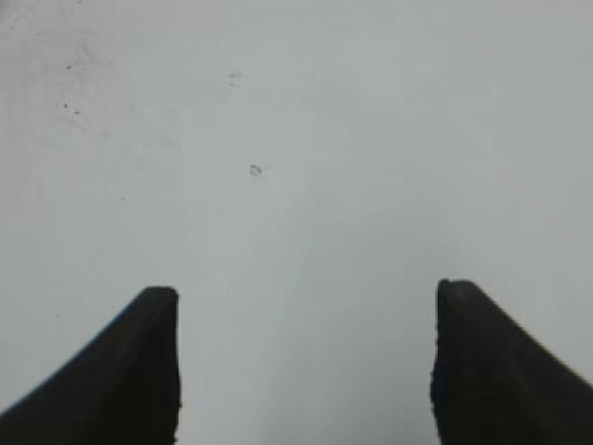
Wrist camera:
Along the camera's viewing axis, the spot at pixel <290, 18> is 50.2 cm out.
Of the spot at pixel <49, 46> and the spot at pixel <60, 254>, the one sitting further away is the spot at pixel <49, 46>.
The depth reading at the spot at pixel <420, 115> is 45.2 cm.
